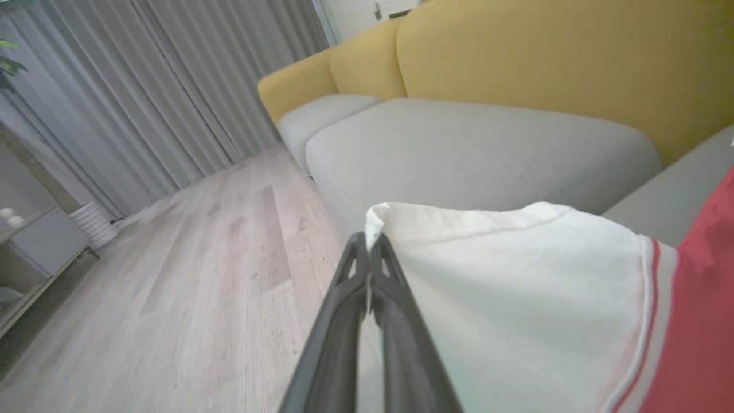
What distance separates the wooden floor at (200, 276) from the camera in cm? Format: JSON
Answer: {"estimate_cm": 132.5}
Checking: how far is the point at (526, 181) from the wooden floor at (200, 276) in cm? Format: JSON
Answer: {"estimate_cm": 140.7}
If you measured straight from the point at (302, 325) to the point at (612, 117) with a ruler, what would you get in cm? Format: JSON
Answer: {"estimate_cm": 95.4}
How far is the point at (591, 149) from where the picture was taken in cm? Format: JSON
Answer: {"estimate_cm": 47.6}
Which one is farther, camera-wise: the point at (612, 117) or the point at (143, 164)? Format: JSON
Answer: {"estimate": "point at (143, 164)"}
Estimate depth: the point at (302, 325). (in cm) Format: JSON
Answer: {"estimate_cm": 85.6}
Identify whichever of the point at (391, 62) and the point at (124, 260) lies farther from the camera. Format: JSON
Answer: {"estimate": "point at (124, 260)"}
